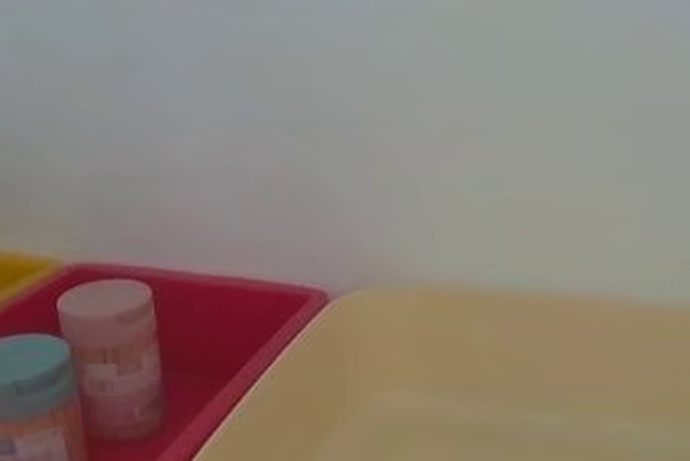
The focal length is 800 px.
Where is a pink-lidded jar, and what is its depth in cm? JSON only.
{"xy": [104, 315], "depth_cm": 41.3}
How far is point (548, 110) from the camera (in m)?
0.397
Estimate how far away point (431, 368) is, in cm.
47.3
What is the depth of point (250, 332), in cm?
48.9
